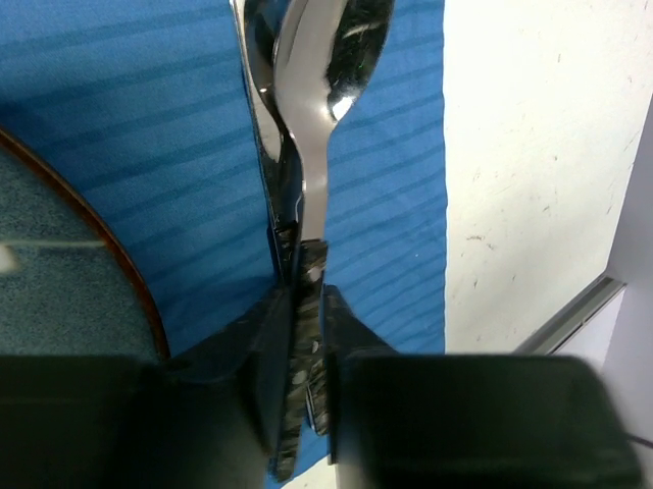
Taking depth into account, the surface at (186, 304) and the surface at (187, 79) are 7.4 cm apart.
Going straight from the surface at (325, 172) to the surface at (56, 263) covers 8.5 cm.
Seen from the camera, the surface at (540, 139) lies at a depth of 24.8 cm.
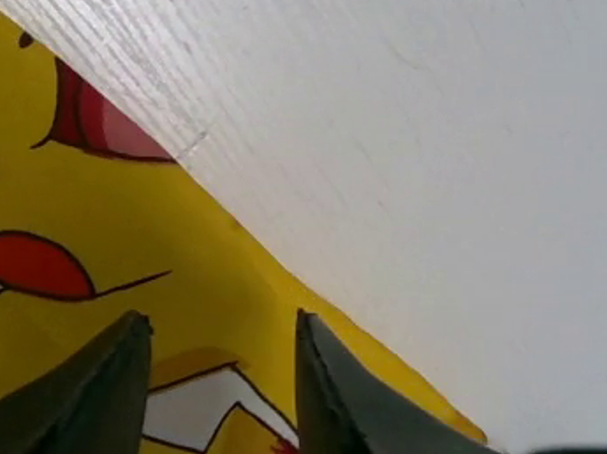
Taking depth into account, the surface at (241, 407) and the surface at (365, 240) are 6.1 cm apart.
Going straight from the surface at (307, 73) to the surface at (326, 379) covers 10.7 cm.
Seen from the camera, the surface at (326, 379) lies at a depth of 10.4 cm.
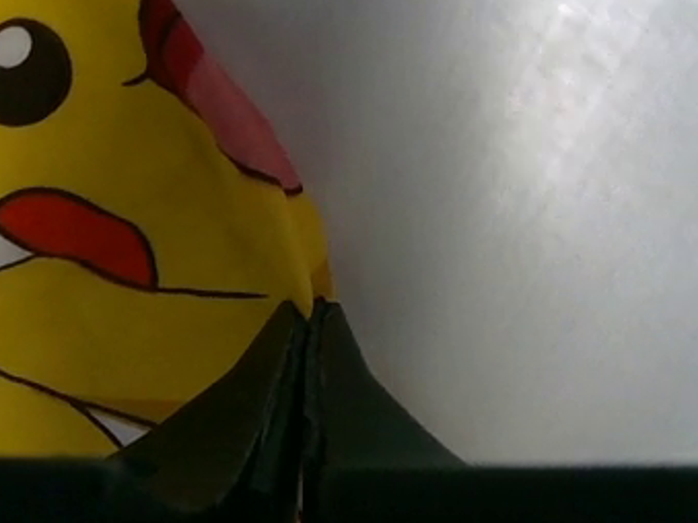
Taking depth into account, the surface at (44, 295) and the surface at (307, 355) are 6.2 cm apart.
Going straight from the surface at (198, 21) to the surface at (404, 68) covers 3.6 cm.
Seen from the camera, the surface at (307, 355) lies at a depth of 12.1 cm.
